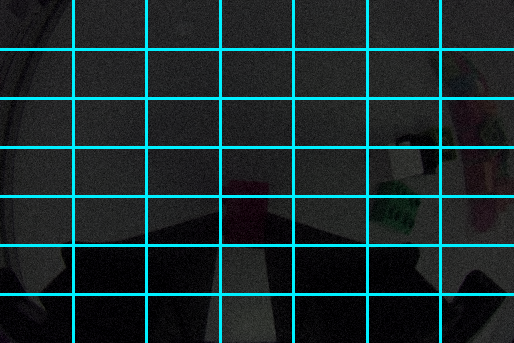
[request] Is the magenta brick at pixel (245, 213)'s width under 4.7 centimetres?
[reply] yes
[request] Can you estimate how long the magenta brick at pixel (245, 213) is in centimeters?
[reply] Roughly 3.2 centimetres.
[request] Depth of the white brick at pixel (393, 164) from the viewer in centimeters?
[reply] Somewhere near 11.2 centimetres.
